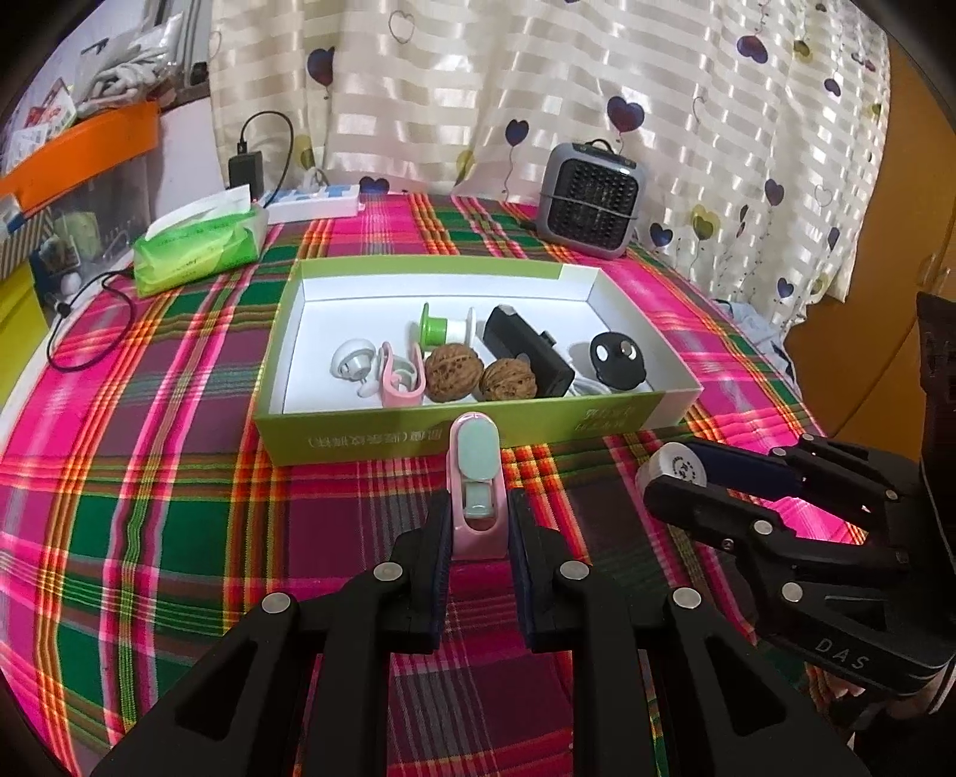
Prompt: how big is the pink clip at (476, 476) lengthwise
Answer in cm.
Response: about 5.2 cm

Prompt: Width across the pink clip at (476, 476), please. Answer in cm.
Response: about 1.9 cm

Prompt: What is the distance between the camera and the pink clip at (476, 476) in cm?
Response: about 11.9 cm

